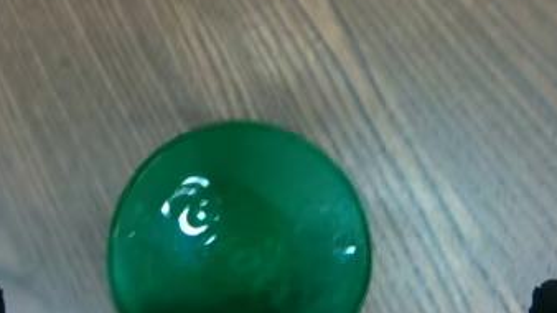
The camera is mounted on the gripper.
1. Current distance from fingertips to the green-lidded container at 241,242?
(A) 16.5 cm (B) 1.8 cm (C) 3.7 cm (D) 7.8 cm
(C) 3.7 cm
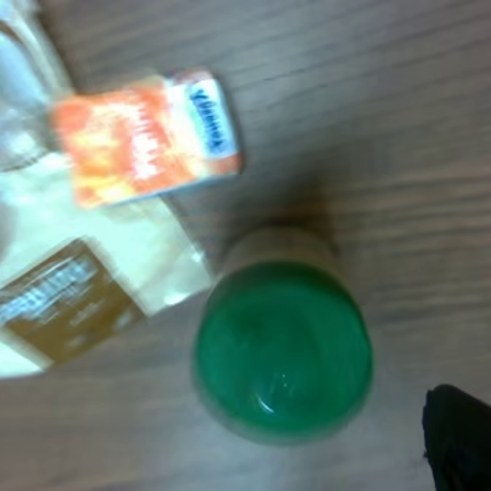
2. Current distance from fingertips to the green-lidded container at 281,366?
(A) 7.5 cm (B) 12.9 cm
(A) 7.5 cm
